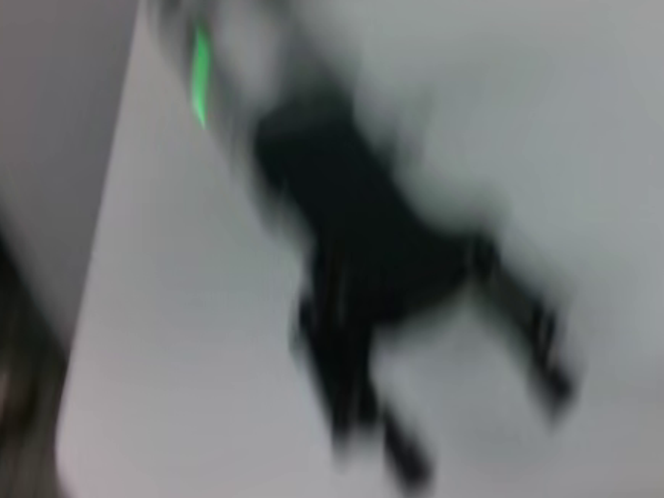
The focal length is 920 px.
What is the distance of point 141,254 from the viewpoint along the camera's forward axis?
57.0 cm

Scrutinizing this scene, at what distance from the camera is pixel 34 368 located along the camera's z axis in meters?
1.487

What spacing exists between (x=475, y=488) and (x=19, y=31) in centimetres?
55.6

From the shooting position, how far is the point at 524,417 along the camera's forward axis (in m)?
0.469

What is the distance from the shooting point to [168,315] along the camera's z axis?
539mm

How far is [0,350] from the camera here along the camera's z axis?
1.517 m

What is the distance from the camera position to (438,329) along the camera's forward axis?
50.8 centimetres

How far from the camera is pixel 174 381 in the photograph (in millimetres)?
512

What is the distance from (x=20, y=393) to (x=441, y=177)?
107.2cm

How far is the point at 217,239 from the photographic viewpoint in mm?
570

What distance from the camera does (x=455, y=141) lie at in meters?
0.592

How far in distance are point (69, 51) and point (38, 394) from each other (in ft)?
2.595

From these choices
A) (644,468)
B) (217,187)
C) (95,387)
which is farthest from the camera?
(217,187)

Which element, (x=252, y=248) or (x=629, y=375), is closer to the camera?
(x=629, y=375)

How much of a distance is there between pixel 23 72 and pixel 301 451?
0.497 m

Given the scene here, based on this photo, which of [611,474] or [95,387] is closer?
[611,474]

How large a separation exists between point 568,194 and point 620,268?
0.061 meters

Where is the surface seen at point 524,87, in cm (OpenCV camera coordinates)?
(12.9, -10.8, 61.2)

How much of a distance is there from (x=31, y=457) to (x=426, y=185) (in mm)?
1011

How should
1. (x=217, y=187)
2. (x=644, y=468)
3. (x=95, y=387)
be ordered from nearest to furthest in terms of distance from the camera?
(x=644, y=468) → (x=95, y=387) → (x=217, y=187)

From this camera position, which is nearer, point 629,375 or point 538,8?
point 629,375

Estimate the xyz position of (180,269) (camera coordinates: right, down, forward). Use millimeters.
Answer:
(-89, 12, 559)

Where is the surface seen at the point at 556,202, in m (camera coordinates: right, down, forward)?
(0.135, -0.028, 0.550)
